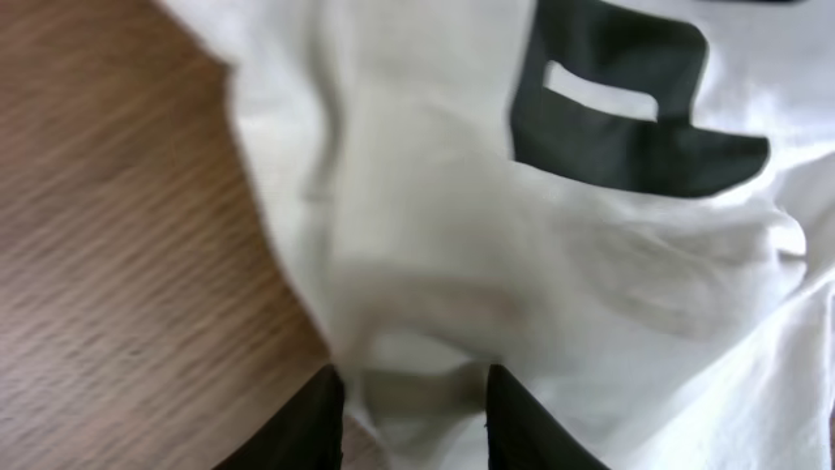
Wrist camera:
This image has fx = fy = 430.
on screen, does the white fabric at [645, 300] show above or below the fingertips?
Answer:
above
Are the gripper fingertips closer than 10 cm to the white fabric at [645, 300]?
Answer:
yes
